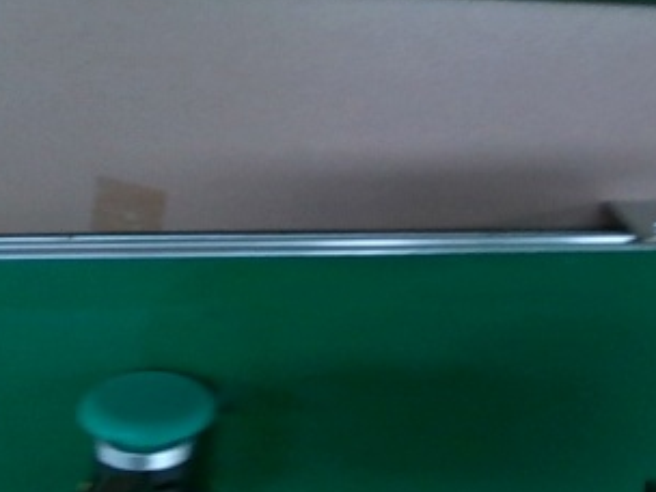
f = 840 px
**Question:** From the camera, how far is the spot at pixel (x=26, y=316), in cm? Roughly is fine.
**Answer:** 29 cm

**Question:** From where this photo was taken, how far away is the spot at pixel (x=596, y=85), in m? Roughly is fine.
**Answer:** 0.30 m

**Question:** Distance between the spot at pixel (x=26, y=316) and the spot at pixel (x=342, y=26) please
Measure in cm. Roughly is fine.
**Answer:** 15 cm

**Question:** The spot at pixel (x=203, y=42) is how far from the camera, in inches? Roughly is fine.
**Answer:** 13 in

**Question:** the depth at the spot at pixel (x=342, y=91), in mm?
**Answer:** 321 mm

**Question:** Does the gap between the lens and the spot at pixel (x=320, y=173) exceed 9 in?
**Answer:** yes

